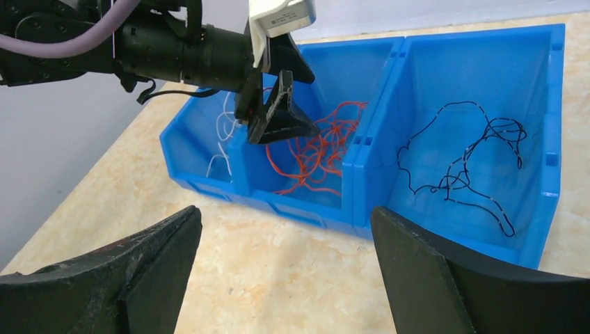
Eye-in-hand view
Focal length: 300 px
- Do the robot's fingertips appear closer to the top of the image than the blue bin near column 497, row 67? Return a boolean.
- False
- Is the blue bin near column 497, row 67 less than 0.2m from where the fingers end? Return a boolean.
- False
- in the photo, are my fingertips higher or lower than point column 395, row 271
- Higher
